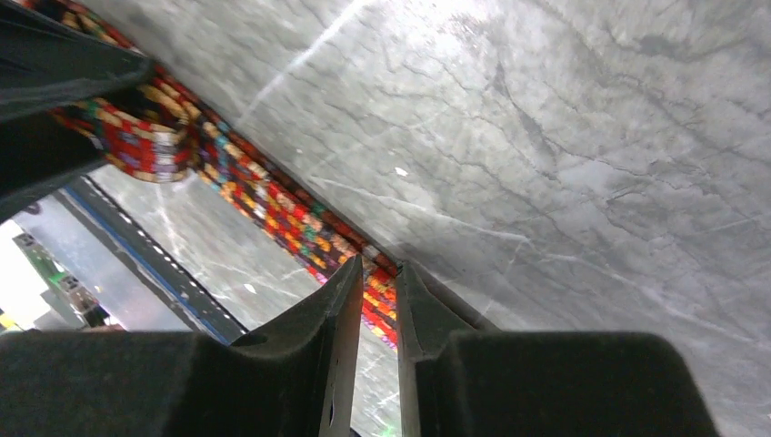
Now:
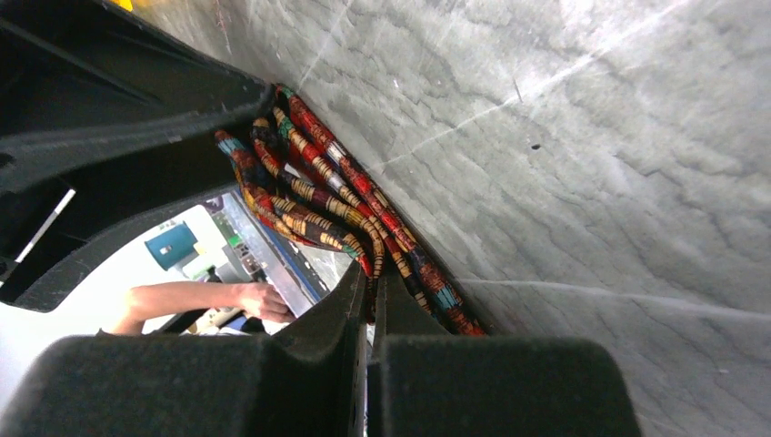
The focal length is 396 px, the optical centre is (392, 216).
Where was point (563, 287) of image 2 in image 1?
[268, 88]
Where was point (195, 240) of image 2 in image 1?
[2, 312]
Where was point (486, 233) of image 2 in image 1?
[231, 74]
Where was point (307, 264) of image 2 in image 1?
[140, 231]
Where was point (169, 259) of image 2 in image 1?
out of view
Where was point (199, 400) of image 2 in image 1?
on the gripper
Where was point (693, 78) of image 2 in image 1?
out of view
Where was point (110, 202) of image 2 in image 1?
out of view
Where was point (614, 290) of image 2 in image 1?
[282, 72]
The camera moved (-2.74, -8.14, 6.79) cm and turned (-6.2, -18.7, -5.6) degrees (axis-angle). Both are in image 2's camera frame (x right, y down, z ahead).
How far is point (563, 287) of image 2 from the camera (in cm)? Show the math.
Match in image 1: (268, 88)
Lens distortion: small
Without the rotation = (268, 88) rotated by (6.2, 18.7, 5.6) degrees = (414, 40)
Parallax in y = 40 - 287 = -247 px
Pixels from centre = 40 - 216 = -176 px
Depth = (focal length * move down - pixels from centre * move ahead) / parallax = (396 * (-8.14) - (-176) * 6.79) / (-247) = (-3223.44 - (-1195.04)) / (-247) = -2028.4 / (-247) = 8.2 cm
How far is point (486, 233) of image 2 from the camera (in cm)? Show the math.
Match in image 1: (231, 74)
Lens distortion: small
Without the rotation = (231, 74) rotated by (6.2, 18.7, 5.6) degrees = (380, 26)
Parallax in y = 26 - 233 = -207 px
Pixels from centre = 26 - 216 = -190 px
Depth = (focal length * move down - pixels from centre * move ahead) / parallax = (396 * (-8.14) - (-190) * 6.79) / (-207) = (-3223.44 - (-1290.1)) / (-207) = -1933.34 / (-207) = 9.3 cm
